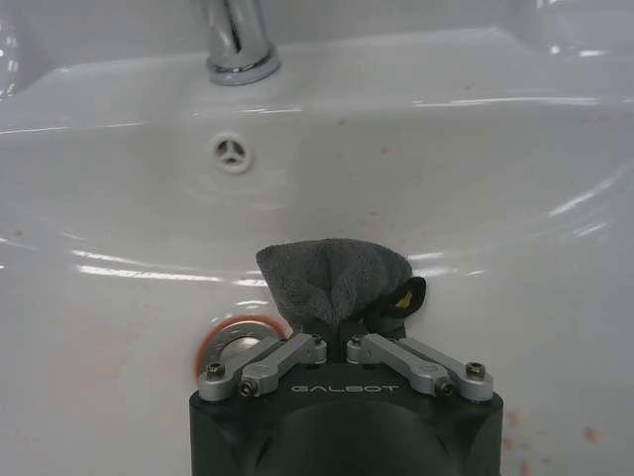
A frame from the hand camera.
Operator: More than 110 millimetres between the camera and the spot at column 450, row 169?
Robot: yes
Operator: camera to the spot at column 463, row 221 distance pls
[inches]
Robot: 9.0
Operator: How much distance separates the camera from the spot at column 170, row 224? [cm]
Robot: 27.4
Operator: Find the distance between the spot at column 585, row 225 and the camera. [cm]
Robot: 21.2
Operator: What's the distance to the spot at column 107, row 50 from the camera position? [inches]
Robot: 11.6
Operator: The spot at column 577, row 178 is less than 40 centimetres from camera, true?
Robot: yes
